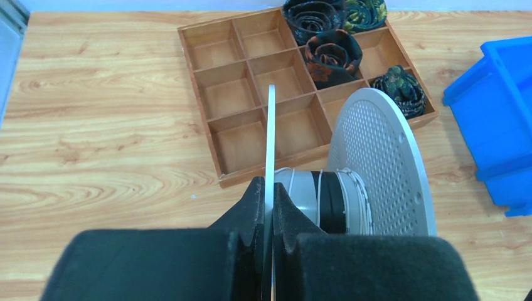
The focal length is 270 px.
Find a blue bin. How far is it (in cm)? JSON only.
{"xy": [488, 96], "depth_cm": 39.2}
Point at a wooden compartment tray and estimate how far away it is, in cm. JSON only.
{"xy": [243, 51], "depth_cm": 42.4}
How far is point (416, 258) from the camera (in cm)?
3.2
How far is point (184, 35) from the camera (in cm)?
43.7
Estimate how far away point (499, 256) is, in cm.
39.2
